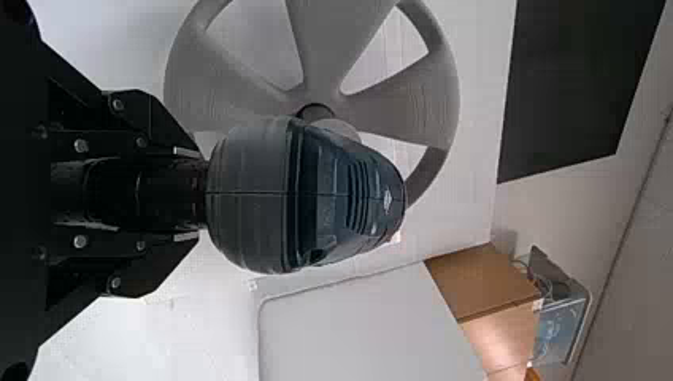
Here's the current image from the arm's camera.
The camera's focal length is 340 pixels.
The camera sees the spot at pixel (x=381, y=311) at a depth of 121.7 cm.
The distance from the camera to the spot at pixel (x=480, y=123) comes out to 113.8 cm.
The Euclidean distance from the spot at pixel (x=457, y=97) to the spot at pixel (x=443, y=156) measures 6.5 cm.
